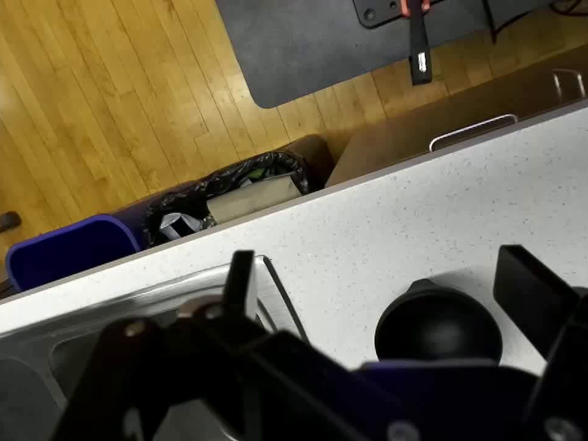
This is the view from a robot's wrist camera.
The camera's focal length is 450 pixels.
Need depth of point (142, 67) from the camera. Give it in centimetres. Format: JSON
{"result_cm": 134.1}
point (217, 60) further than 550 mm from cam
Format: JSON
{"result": true}
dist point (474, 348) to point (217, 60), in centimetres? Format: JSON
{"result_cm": 109.9}
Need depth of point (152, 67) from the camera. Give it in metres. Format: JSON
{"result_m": 1.334}
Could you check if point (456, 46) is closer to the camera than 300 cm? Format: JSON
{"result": true}
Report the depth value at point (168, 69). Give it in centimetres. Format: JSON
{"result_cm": 132.4}
